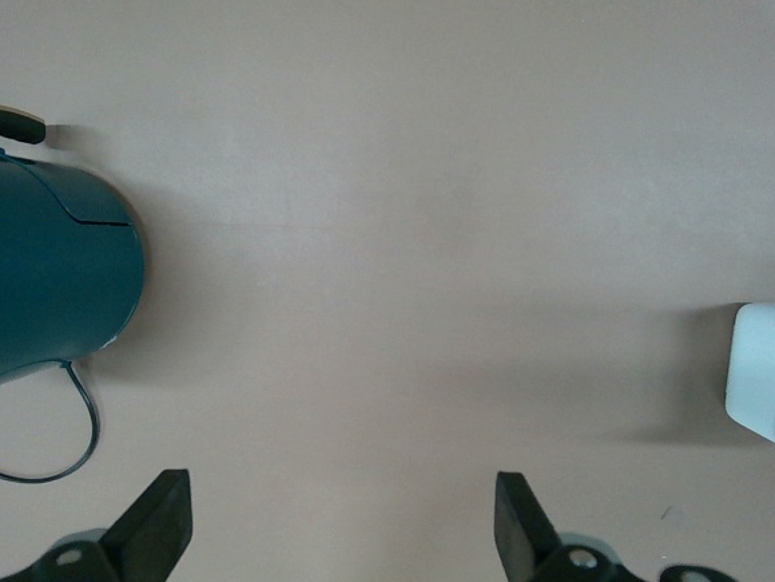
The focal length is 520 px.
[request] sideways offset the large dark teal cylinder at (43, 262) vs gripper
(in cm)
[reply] Left by 27.8 cm.
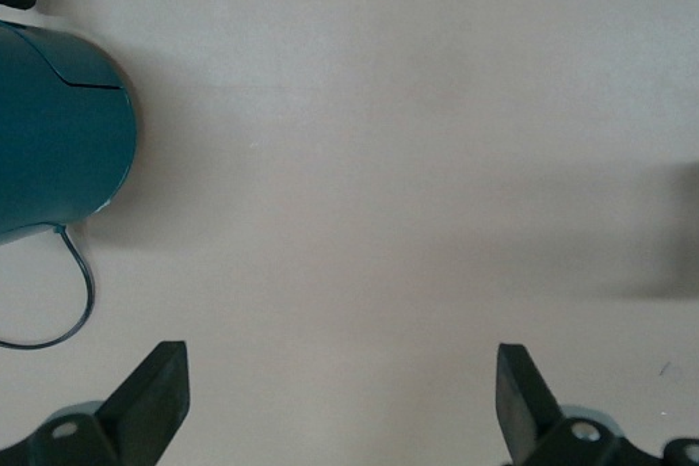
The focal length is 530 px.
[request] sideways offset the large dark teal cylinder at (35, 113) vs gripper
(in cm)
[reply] Left by 28.8 cm.
